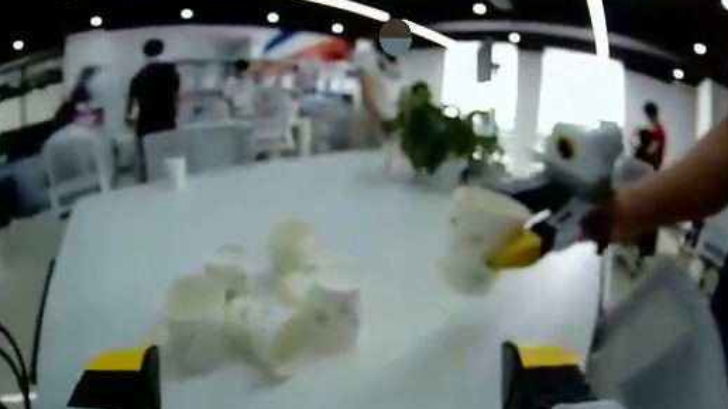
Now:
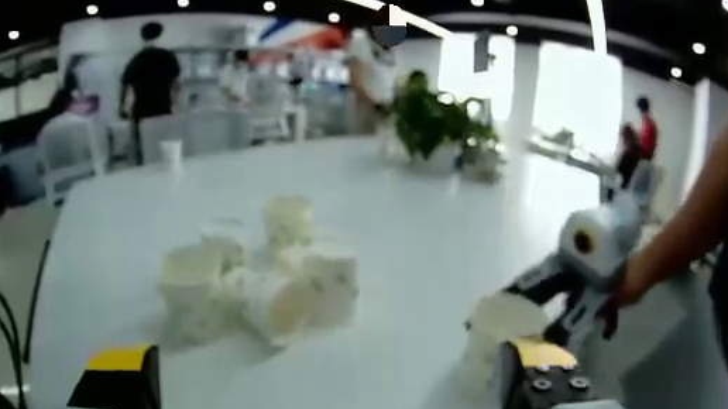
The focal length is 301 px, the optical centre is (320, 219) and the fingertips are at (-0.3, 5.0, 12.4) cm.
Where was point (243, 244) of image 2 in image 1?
[247, 272]
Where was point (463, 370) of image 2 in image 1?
[463, 390]
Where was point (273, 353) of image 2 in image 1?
[276, 383]
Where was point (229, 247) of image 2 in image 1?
[232, 279]
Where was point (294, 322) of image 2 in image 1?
[297, 351]
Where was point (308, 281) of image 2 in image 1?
[311, 313]
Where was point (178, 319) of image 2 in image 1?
[182, 349]
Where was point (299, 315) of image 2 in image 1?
[302, 344]
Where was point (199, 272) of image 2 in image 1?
[202, 306]
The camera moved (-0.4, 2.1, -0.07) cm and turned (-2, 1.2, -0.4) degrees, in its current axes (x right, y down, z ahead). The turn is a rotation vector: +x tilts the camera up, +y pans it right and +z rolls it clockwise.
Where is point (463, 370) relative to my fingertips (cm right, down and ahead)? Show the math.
Same point in image 1: (463, 390)
Lens distortion: too large to triangulate
Depth by eye: about 23.7 cm
Right of the camera: about 13.6 cm
Down from the camera: about 14.3 cm
Offset = (right, down, depth) - fingertips = (13.6, 14.3, 23.7) - (-0.3, 5.0, 12.4) = (13.9, 9.3, 11.3) cm
Is that point where the fingertips would close? no
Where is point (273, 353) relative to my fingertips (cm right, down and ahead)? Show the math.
Same point in image 1: (276, 383)
Lens distortion: too large to triangulate
Depth by eye: about 27.6 cm
Right of the camera: about -4.7 cm
Down from the camera: about 13.3 cm
Offset = (right, down, depth) - fingertips = (-4.7, 13.3, 27.6) - (-0.3, 5.0, 12.4) = (-4.4, 8.3, 15.2) cm
Is that point where the fingertips would close? no
